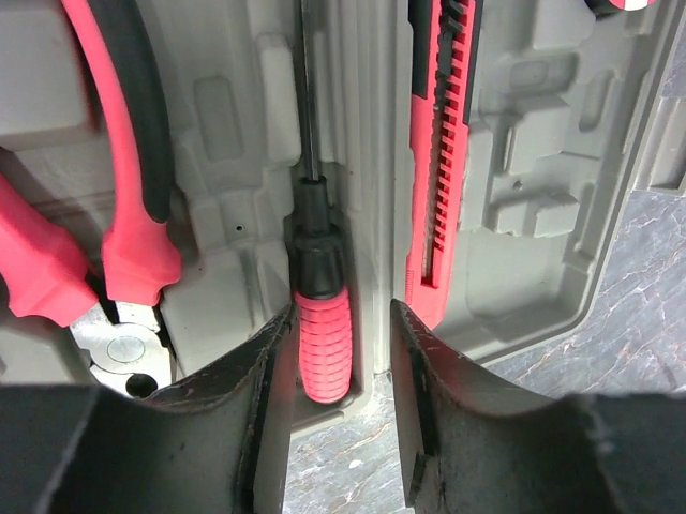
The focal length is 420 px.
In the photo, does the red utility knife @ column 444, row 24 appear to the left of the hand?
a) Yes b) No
b
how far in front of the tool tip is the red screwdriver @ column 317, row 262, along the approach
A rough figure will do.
0.01 meters
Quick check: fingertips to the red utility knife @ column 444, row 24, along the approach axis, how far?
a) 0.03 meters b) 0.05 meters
b
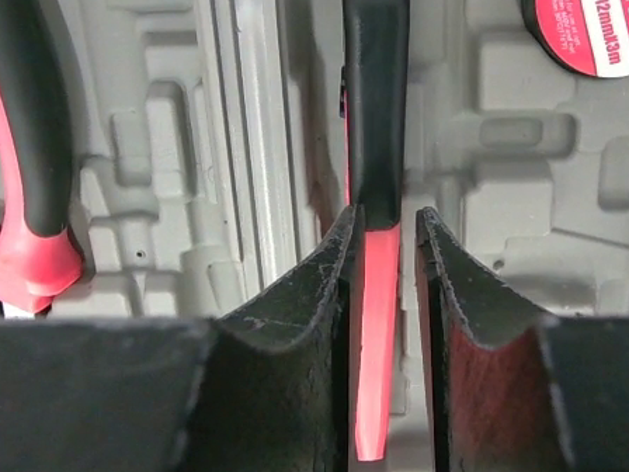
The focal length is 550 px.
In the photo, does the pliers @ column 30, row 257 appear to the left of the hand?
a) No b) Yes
b
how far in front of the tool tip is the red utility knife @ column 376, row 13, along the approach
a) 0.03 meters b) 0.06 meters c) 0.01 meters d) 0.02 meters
a
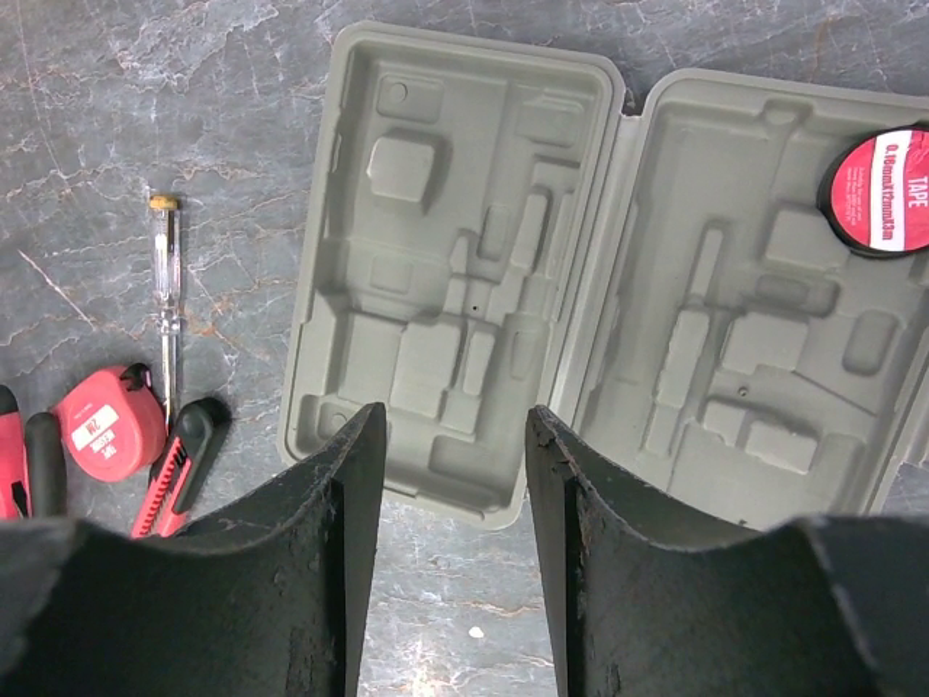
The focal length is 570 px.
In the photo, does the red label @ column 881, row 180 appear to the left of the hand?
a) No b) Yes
a
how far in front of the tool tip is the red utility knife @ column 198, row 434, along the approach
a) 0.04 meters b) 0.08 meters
b
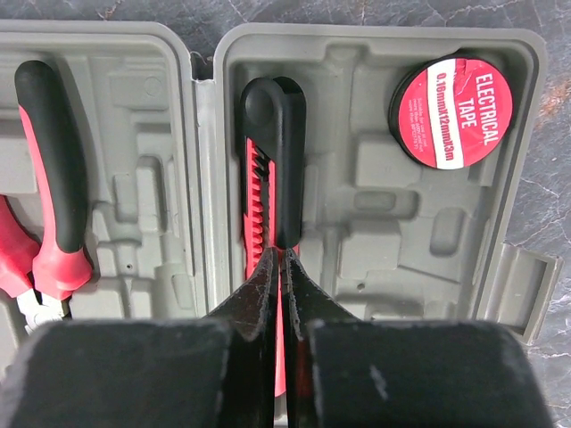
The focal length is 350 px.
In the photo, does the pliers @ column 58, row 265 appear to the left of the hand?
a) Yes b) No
a
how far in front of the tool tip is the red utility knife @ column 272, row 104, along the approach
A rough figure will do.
0.03 meters
